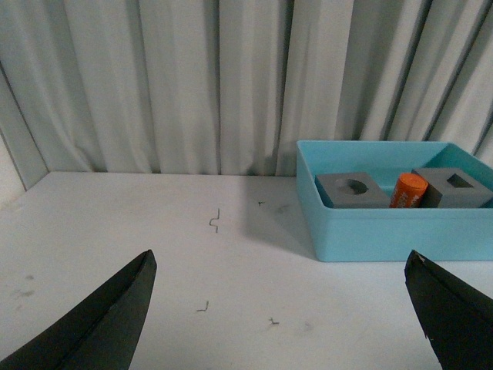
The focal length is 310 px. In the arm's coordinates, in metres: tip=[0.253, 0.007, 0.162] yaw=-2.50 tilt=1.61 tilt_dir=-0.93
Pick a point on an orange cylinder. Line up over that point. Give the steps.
Orange cylinder: at (411, 185)
Going straight down, the gripper lands: below the image
Error right in the image ~ 0.252 m
Error up in the image ~ 0.342 m
Image right, in the arm's axes = (cos(yaw), sin(yaw)) = (cos(-2.50), sin(-2.50)) = (-0.801, -0.598)
Image up, in the arm's axes = (-sin(yaw), cos(yaw)) = (0.598, -0.801)
Move = error right * image right + error up * image up = 0.252 * (-0.801, -0.598) + 0.342 * (0.598, -0.801) = (0.003, -0.425) m
New position = tip + move = (0.253, 0.007) + (0.003, -0.425) = (0.256, -0.418) m
Length of the move = sqrt(0.003**2 + (-0.425)**2) = 0.425 m
Lined up before the move (within 0.02 m)? 0.425 >= 0.02, so no
